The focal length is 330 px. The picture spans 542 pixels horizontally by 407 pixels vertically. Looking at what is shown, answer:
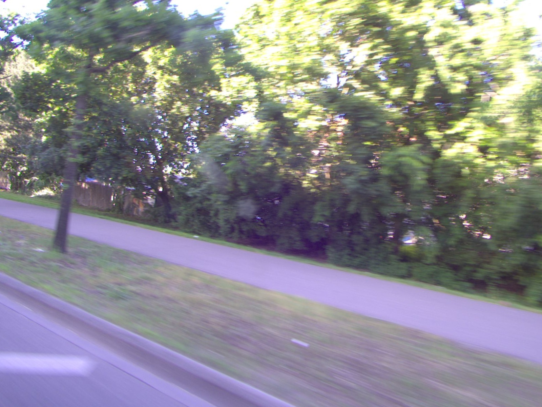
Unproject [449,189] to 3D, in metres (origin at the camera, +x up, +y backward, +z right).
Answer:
(0.45, -10.42, 5.68)

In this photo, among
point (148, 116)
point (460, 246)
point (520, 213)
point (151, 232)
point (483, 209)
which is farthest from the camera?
point (148, 116)

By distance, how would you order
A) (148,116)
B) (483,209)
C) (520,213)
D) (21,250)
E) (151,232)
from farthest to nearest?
(148,116) → (151,232) → (483,209) → (520,213) → (21,250)

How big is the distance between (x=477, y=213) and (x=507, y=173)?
1464 mm

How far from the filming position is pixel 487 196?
8.58m

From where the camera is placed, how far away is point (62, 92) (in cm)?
1506

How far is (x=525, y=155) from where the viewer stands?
9.14 metres

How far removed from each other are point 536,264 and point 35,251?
11863mm

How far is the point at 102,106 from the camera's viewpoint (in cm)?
1457

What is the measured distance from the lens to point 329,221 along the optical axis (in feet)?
40.5

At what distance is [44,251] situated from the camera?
6.57 m

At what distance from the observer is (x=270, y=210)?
14.2m

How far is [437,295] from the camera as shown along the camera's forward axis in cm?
680

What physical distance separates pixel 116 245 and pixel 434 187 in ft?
33.9

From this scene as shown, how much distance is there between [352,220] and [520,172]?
5.62m

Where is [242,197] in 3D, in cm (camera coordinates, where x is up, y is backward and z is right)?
(23, -1426, -118)

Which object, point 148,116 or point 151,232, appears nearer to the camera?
point 151,232

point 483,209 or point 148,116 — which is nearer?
point 483,209

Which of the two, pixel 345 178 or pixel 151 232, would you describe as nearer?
pixel 345 178

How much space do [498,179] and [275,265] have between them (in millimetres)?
6944

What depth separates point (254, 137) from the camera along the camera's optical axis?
1182 cm

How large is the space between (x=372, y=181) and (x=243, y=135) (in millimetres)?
4437

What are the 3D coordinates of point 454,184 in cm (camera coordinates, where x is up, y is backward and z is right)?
(58, -1037, 584)
